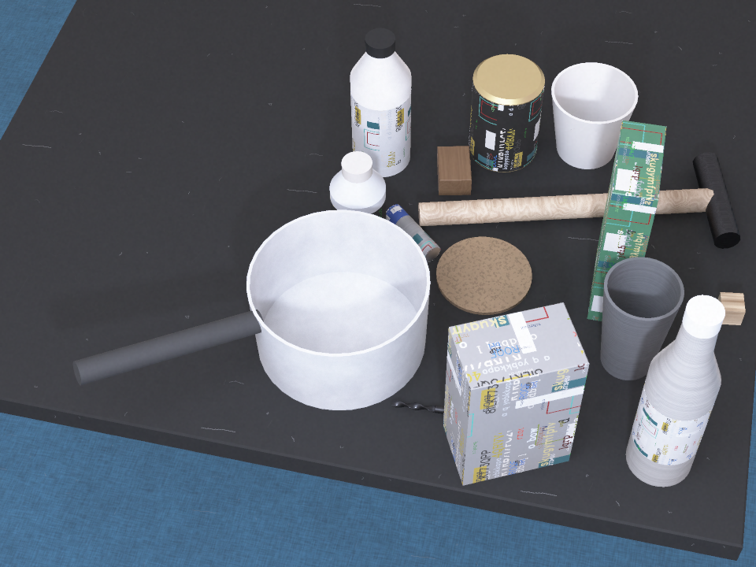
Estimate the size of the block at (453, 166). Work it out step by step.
True size: about 5.3 cm
Endpoints: (453, 147), (455, 195)
Apparent size = sqrt((455 - 453)^2 + (195 - 147)^2) = 48 px
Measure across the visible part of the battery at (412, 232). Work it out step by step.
True size: about 7.3 cm
Endpoints: (389, 208), (436, 257)
Apparent size = sqrt((436 - 389)^2 + (257 - 208)^2) = 68 px
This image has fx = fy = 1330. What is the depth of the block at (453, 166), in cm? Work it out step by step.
Depth = focal length * true size / apparent size = 1330 * 5.3 / 48 = 146.9 cm
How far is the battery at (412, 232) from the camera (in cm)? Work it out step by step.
Depth = focal length * true size / apparent size = 1330 * 7.3 / 68 = 142.8 cm
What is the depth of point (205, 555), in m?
2.091
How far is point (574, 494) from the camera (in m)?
1.199
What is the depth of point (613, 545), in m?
2.094
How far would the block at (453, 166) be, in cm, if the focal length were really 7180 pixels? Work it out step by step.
Depth = focal length * true size / apparent size = 7180 * 5.3 / 48 = 792.8 cm
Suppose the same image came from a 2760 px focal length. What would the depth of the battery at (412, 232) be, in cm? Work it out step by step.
Depth = focal length * true size / apparent size = 2760 * 7.3 / 68 = 296.3 cm
